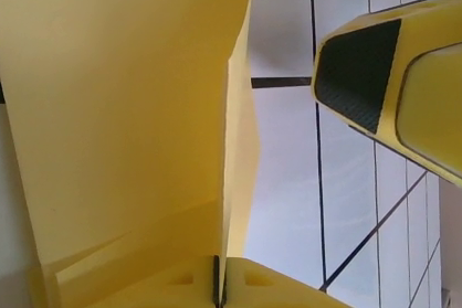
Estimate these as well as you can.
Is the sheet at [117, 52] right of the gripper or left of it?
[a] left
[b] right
a
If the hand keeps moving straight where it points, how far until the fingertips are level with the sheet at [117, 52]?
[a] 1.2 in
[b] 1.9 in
a
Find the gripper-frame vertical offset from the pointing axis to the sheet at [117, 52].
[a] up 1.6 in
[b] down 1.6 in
a
